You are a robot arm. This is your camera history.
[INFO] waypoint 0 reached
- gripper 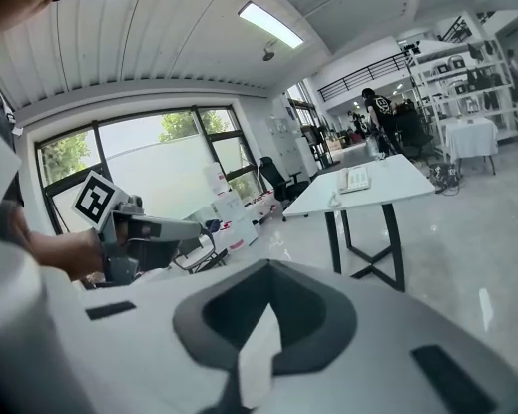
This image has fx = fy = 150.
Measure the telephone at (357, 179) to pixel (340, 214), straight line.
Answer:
1.40 meters
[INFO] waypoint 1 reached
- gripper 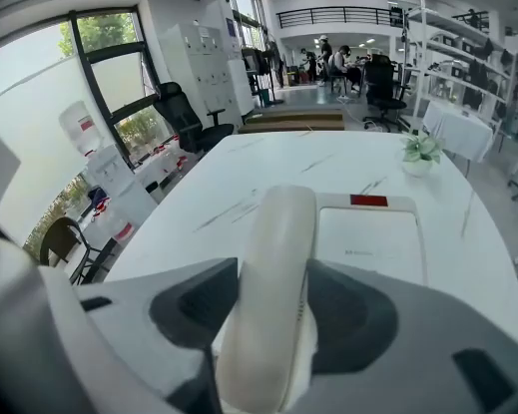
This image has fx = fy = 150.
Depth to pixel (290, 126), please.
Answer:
2.13 meters
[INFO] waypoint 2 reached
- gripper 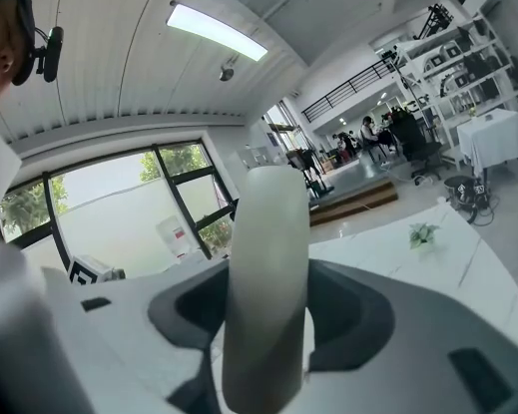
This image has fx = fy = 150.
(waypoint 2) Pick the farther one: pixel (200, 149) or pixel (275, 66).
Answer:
pixel (200, 149)
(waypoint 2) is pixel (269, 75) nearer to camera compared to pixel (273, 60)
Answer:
nope
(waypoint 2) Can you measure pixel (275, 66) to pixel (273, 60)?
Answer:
0.20 meters
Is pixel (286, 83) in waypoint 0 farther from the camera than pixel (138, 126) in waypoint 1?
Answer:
yep
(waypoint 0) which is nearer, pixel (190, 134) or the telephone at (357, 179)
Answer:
the telephone at (357, 179)
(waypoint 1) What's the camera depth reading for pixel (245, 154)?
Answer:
0.39 meters
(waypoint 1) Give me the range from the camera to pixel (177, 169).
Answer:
1.88 meters
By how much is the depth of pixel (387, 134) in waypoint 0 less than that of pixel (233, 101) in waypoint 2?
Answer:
0.75 meters
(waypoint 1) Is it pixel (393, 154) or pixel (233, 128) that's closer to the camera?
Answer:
pixel (393, 154)
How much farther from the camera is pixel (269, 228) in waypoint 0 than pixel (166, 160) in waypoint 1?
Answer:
0.86 meters
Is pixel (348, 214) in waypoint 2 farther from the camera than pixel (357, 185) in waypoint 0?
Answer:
yep
